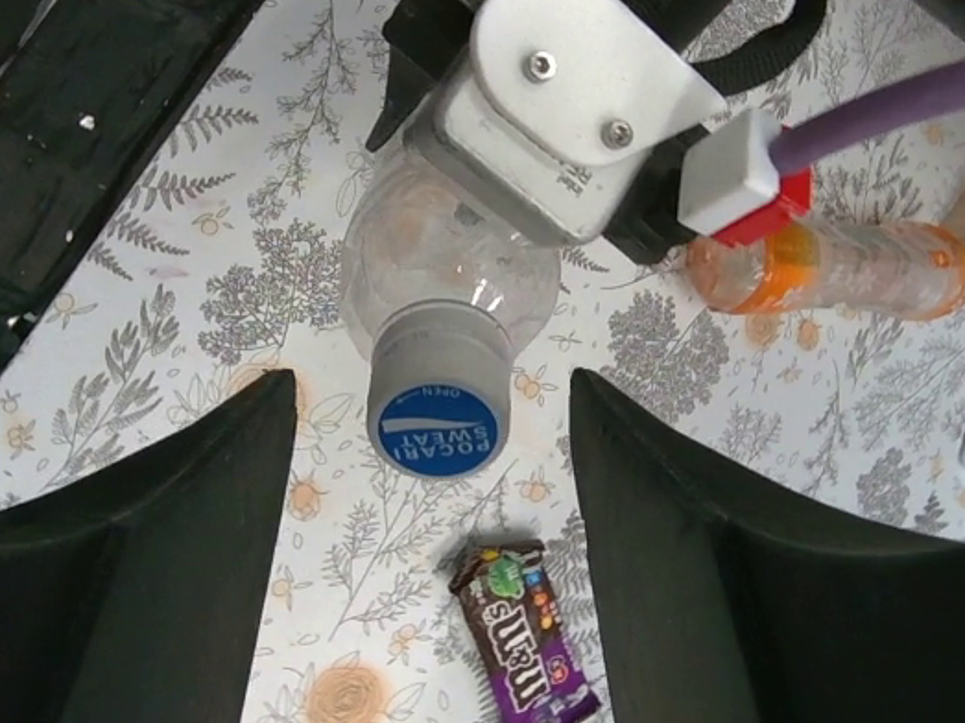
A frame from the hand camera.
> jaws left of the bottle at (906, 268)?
yes
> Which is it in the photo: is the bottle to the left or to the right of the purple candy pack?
right
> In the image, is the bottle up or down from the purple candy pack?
up
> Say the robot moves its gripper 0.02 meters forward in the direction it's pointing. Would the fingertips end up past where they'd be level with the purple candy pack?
no
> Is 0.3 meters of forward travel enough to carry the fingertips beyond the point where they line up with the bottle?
yes
